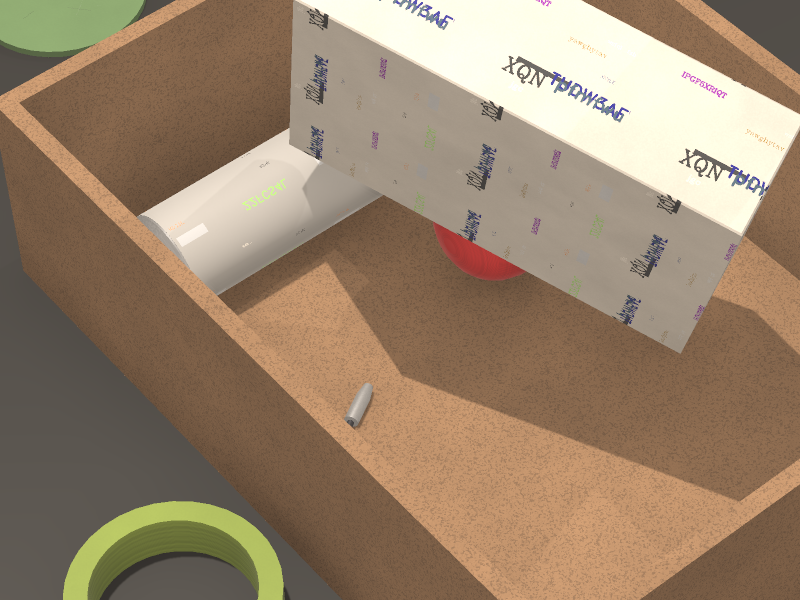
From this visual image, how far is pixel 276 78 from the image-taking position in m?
1.34

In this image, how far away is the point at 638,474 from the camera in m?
1.23

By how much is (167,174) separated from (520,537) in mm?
276

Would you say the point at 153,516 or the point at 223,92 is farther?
the point at 223,92

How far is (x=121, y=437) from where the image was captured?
4.097 ft

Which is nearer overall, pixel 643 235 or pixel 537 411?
pixel 643 235

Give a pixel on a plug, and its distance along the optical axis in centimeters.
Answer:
(359,405), 124.7 centimeters

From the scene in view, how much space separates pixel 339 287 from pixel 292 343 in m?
0.04

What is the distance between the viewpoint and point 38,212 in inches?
49.39

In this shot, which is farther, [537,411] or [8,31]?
[8,31]

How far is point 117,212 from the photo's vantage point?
1.18m

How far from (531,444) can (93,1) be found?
38.4 cm

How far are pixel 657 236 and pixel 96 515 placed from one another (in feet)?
0.97

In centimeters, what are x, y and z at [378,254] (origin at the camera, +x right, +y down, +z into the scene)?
(-1.1, -2.3, 131.8)

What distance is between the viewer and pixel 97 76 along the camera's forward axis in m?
1.25

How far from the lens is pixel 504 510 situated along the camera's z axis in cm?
121.4

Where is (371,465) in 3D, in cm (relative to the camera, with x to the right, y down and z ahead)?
(-1.2, 6.8, 108.5)

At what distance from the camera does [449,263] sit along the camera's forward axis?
1313mm
